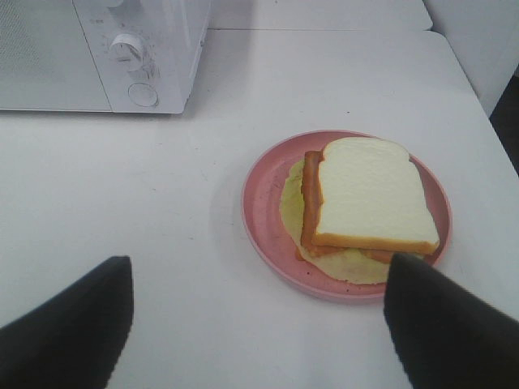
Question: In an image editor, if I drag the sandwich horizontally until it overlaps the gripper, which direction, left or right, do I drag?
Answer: left

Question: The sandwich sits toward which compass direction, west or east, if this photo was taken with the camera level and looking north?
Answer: east

